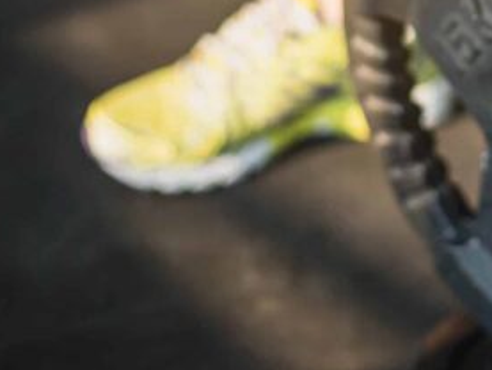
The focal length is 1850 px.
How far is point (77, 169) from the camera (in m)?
1.32
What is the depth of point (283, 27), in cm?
127.1
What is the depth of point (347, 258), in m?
1.23
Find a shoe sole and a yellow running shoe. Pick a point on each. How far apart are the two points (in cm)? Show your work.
Shoe sole: pixel (267, 150), depth: about 129.3 cm
Yellow running shoe: pixel (238, 100), depth: about 126.1 cm
Offset across the image: about 4.1 cm
Depth offset = 129.3 - 126.1 = 3.2 cm
Total distance = sqrt(offset across the image^2 + depth offset^2) = sqrt(4.1^2 + 3.2^2) = 5.2 cm
